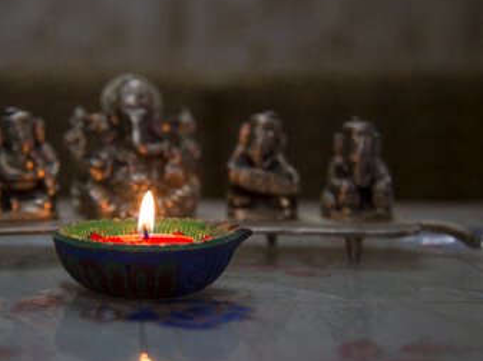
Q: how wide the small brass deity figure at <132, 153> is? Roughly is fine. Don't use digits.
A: Seven centimetres.
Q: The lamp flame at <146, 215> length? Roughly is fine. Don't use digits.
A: Two centimetres.
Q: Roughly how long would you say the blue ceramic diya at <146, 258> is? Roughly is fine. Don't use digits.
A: Seven centimetres.
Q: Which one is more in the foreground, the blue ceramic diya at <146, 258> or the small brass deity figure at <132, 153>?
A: The blue ceramic diya.
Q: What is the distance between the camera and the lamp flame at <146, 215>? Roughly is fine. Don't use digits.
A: Forty centimetres.
